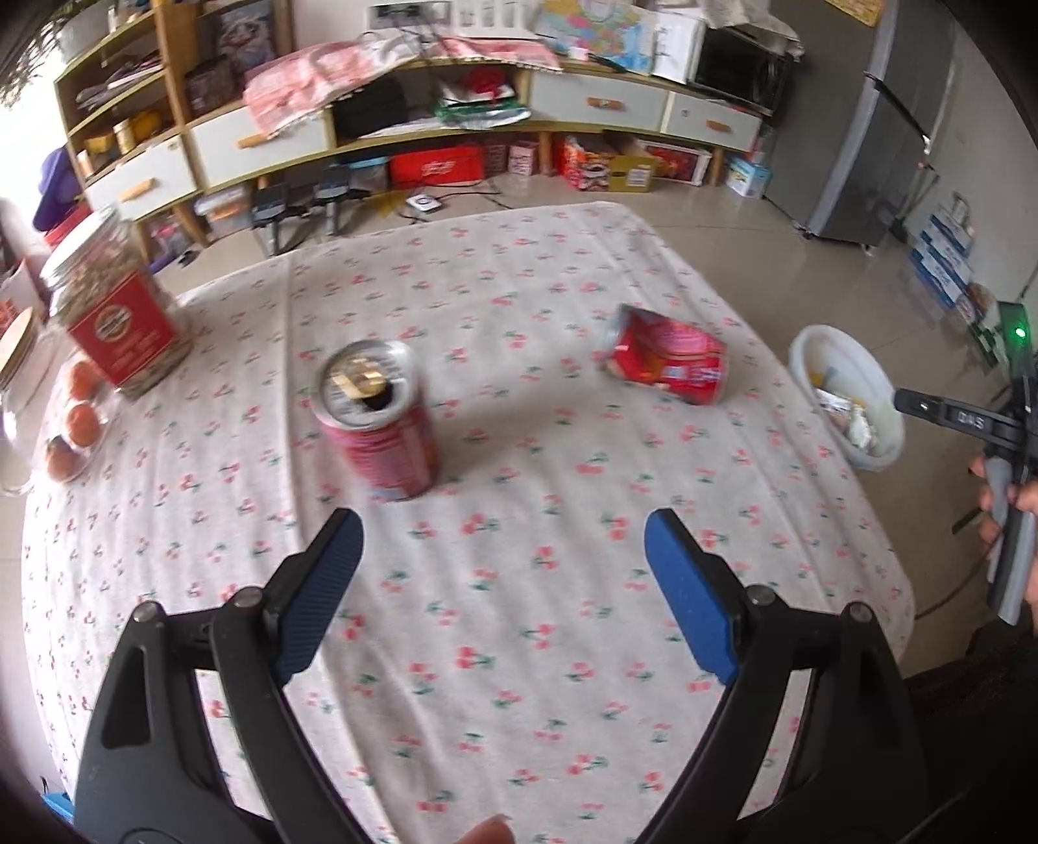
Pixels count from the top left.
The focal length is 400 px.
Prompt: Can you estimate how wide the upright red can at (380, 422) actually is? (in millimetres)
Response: 45

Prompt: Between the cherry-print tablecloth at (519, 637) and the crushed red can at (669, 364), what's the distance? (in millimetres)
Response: 190

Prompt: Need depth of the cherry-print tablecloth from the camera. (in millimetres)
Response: 181

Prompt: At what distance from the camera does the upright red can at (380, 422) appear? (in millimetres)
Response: 155

